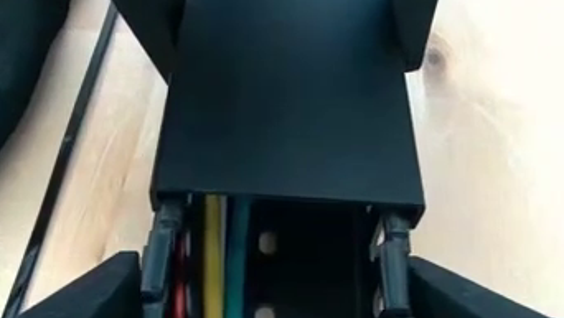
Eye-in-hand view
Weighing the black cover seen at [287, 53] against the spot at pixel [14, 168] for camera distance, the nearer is the black cover seen at [287, 53].
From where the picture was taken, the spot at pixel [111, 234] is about 14.3 cm away.
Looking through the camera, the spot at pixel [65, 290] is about 8.1 cm away.
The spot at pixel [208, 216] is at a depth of 11.4 cm.
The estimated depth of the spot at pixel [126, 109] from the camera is 17.0 cm.
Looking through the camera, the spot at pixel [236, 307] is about 11.1 cm away.
